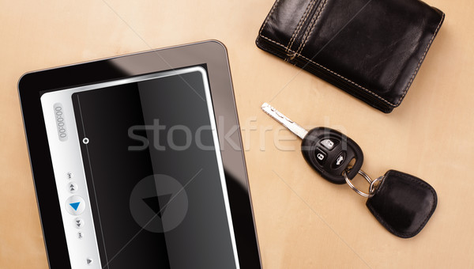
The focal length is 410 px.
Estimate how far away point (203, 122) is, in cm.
28.2
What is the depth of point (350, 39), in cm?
27.2
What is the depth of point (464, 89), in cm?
28.8
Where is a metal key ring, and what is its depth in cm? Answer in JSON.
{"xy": [354, 187], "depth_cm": 28.4}
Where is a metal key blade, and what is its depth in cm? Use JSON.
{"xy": [284, 120], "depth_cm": 29.0}
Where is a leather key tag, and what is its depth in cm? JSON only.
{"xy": [403, 203], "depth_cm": 28.4}
